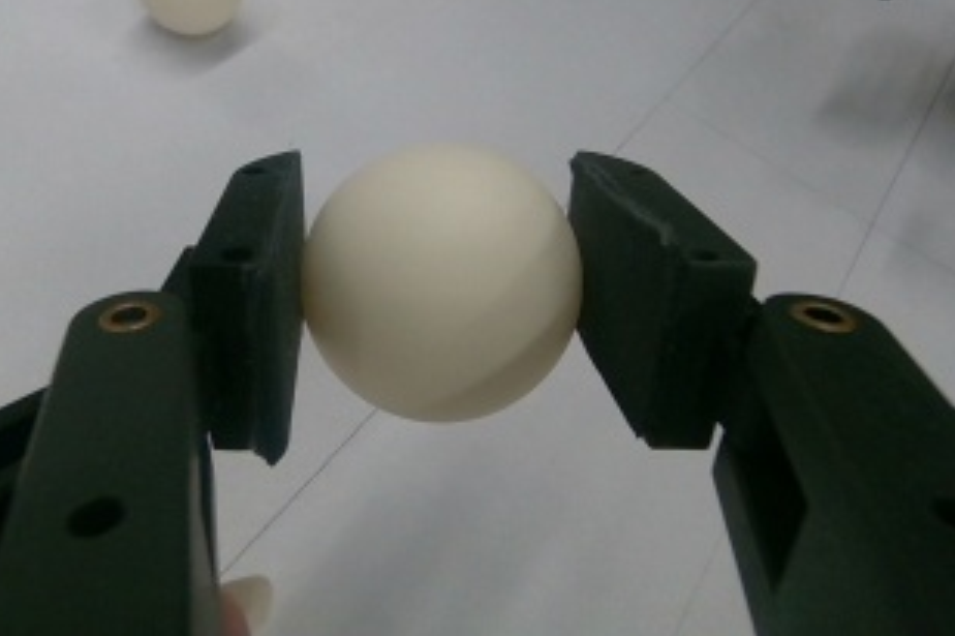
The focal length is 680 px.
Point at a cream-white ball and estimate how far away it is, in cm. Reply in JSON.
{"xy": [441, 280], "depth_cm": 9.7}
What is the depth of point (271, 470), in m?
0.17
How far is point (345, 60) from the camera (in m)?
0.27
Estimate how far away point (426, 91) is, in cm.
26.4
